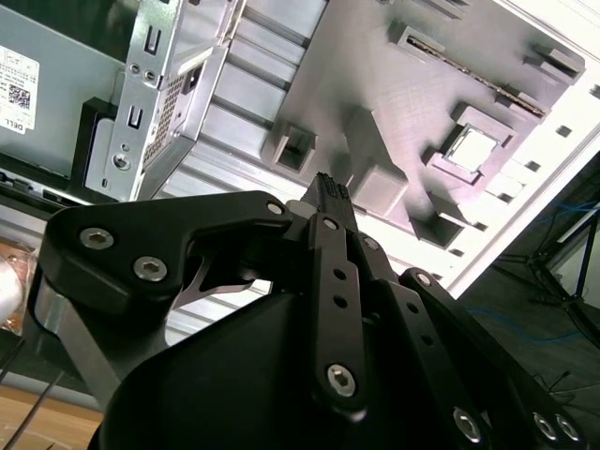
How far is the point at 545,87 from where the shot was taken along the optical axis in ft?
1.054

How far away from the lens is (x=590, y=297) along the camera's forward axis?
1.428 meters

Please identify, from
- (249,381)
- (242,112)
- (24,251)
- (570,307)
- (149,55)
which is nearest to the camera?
(249,381)

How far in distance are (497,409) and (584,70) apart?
1.053 feet

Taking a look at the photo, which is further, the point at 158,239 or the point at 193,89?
the point at 193,89

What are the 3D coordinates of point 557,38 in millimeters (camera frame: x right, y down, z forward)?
(213, -152, 303)

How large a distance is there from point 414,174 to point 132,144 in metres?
0.271

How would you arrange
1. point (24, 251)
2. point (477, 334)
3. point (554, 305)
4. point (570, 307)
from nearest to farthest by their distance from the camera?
point (477, 334), point (24, 251), point (570, 307), point (554, 305)

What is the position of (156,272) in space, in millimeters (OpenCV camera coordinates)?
(-29, 10, 74)

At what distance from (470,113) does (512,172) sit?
0.302 ft

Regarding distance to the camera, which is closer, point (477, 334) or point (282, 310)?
point (282, 310)

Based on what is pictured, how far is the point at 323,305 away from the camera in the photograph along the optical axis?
0.081 metres

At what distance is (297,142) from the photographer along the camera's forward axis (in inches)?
13.68

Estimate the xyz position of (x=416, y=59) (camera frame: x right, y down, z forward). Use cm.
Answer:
(10.0, -13.9, 31.4)

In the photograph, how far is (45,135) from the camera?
20.0cm

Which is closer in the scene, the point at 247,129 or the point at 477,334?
the point at 477,334

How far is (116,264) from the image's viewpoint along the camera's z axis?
7.2 cm

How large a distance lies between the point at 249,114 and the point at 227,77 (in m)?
0.039

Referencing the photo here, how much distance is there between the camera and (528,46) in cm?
30.4

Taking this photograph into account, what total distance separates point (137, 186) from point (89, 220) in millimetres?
139

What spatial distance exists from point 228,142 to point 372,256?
27.7 cm

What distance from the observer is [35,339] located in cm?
8.4

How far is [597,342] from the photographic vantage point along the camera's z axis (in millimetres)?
1046
